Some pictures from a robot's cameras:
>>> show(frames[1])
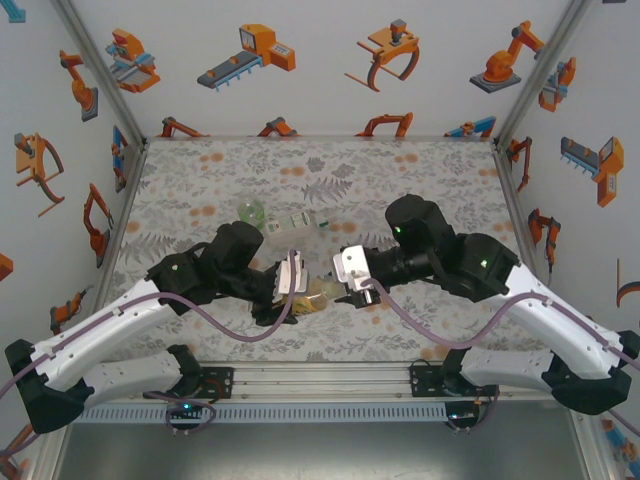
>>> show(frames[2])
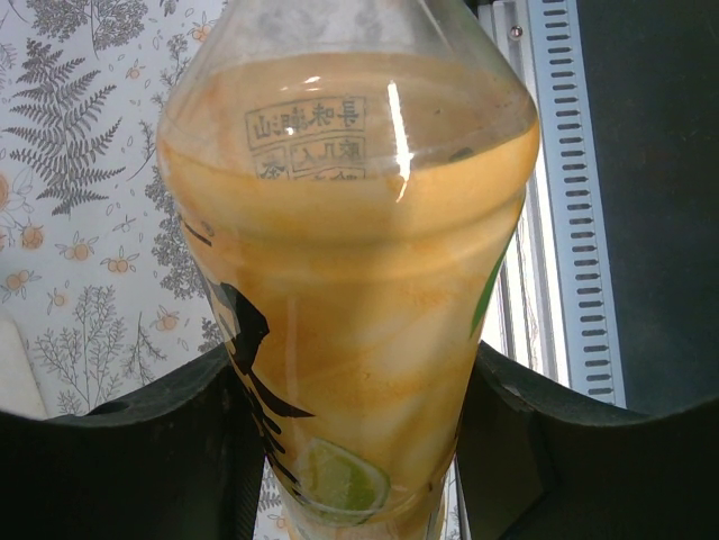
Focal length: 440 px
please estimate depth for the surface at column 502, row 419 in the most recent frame I'd say 8.4 cm.
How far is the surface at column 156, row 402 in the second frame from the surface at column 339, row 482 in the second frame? Best guess: 4.1 cm.
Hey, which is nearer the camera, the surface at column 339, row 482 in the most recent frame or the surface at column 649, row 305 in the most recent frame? The surface at column 339, row 482 in the most recent frame is nearer.
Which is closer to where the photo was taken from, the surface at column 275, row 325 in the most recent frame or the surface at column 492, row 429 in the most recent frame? Should be the surface at column 275, row 325 in the most recent frame.
